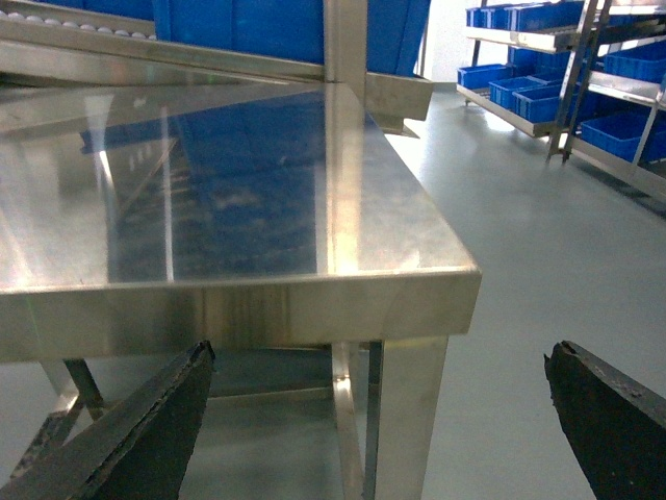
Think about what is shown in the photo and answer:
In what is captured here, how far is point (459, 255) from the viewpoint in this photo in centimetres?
20.9

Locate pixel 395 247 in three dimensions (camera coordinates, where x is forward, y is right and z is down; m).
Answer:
(0.217, 0.030, -0.006)

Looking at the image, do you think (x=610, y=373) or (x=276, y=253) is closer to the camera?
(x=610, y=373)

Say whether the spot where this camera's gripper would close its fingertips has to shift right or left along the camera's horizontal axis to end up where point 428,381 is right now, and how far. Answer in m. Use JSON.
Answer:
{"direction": "right", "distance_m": 0.043}

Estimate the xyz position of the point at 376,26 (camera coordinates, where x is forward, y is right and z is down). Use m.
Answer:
(0.715, 0.064, -0.404)

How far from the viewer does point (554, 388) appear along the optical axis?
0.319ft

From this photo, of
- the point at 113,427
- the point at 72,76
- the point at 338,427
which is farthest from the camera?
the point at 338,427

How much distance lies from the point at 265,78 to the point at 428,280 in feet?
2.013

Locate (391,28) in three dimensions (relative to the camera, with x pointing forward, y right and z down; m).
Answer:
(0.721, 0.092, -0.403)

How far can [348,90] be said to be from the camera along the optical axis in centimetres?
63.3

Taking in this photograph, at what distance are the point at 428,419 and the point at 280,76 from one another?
631mm

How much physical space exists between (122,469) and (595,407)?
0.289 ft

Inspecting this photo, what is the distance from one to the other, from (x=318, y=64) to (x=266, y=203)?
1.842ft

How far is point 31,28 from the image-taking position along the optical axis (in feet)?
2.138

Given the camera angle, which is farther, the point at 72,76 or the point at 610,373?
the point at 72,76

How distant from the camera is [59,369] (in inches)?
34.23

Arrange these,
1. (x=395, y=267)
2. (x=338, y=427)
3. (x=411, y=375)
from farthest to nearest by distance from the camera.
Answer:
(x=338, y=427), (x=411, y=375), (x=395, y=267)

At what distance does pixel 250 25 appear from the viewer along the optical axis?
71.2cm

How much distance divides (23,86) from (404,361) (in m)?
0.774

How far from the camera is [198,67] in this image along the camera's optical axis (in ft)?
2.260

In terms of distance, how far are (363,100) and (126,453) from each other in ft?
2.325

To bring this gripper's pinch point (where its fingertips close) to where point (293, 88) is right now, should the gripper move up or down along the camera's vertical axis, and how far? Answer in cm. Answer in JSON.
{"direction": "up", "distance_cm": 29.5}

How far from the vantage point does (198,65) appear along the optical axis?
0.689 m

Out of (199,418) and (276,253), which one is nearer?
(199,418)

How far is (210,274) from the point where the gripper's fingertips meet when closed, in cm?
12.1

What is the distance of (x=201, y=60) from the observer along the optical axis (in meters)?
0.687

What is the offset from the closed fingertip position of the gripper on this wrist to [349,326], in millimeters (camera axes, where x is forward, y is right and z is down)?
(105, -4, 10)
